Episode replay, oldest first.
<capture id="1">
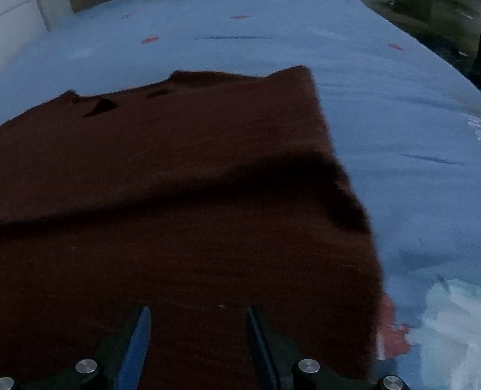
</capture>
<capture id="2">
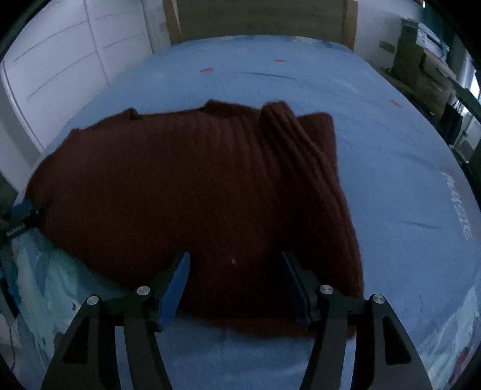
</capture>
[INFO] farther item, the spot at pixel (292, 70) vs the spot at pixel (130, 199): the spot at pixel (292, 70)
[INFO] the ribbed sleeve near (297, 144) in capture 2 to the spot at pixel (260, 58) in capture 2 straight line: 542 mm
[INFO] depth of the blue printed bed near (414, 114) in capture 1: 332 mm
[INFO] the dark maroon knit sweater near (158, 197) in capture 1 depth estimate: 214 mm
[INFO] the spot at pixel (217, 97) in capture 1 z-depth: 289 mm
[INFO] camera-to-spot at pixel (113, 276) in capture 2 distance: 116 mm
